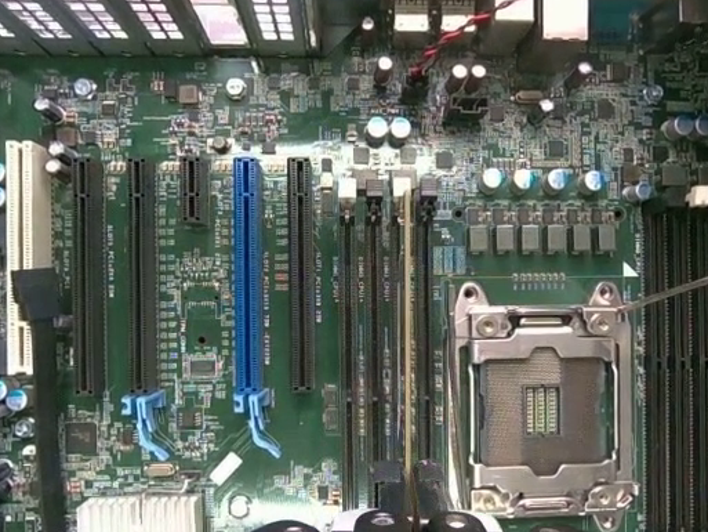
<question>So how far away from us is the motherboard at (210, 141) in this picture?</question>
<answer>around 0.22 m</answer>
<question>Depth estimate for the processor socket at (540, 402), please.</question>
<answer>around 0.21 m</answer>
<question>How far is the spot at (159, 365) from me, looking through this camera?</question>
<answer>around 0.21 m</answer>
<question>Give me the depth of the spot at (413, 78).</question>
<answer>around 0.21 m</answer>
<question>Not the pixel distance, the real one: how far is the spot at (138, 29) from the processor socket at (540, 402)?</question>
<answer>around 0.21 m</answer>
<question>What distance separates the motherboard at (210, 141) from the spot at (159, 365)?</question>
<answer>around 0.09 m</answer>
<question>Report the depth value at the spot at (138, 29).</question>
<answer>around 0.20 m</answer>
<question>Range to the spot at (671, 355)?</question>
<answer>around 0.22 m</answer>
